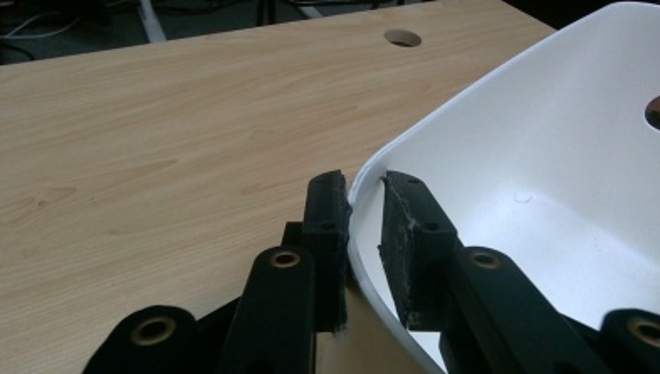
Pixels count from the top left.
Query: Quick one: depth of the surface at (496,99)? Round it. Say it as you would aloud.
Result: Nineteen centimetres.
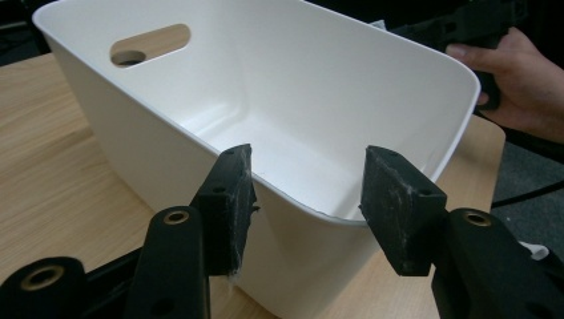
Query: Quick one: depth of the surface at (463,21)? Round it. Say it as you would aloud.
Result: Twenty-six centimetres.
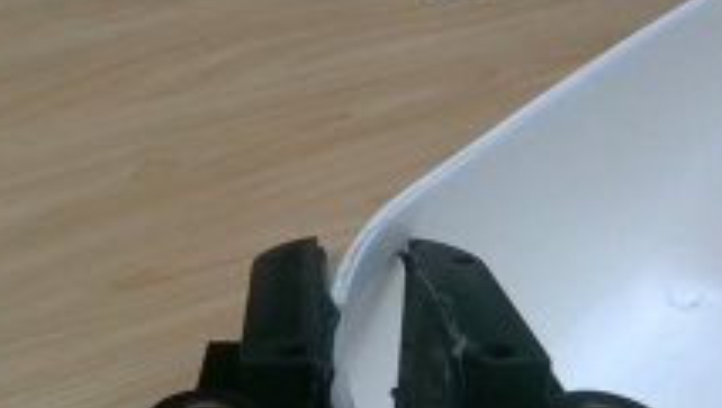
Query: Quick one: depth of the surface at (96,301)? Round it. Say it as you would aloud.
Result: Twenty-six centimetres.
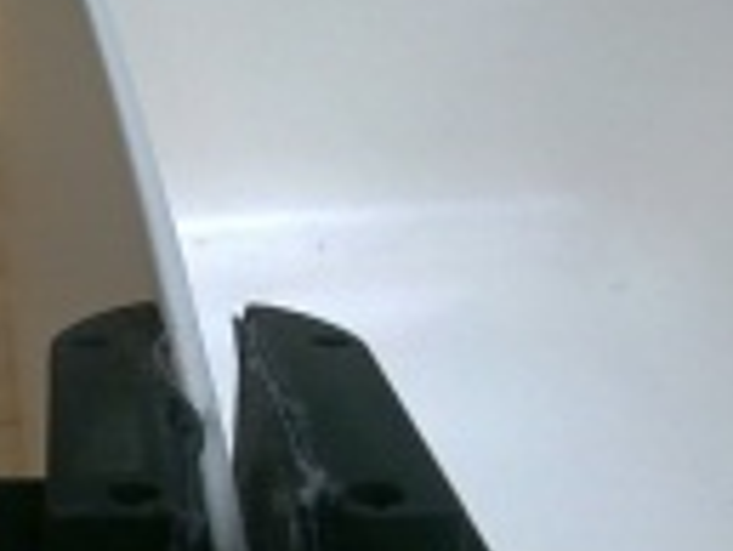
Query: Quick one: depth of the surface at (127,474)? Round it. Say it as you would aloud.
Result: Eight centimetres.
